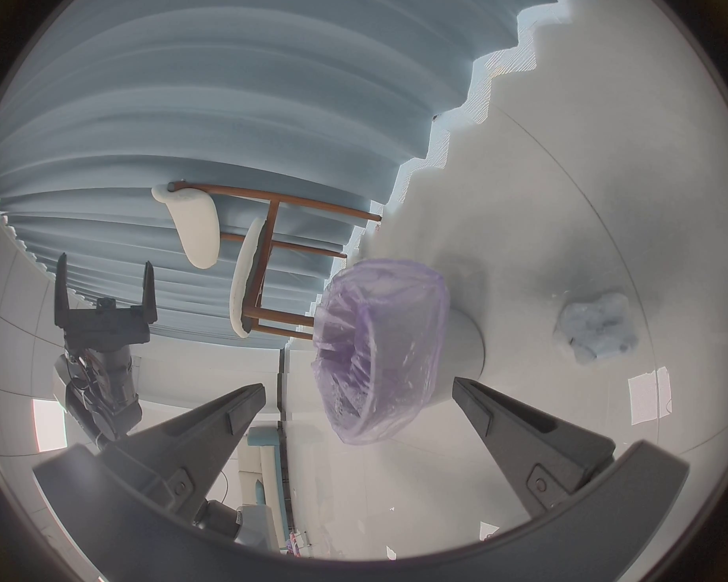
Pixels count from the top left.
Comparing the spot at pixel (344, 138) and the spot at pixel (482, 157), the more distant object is the spot at pixel (344, 138).
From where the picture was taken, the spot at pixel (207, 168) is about 47 cm away.
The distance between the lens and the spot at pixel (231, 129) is 40 cm.
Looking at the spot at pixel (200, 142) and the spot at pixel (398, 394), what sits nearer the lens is the spot at pixel (398, 394).
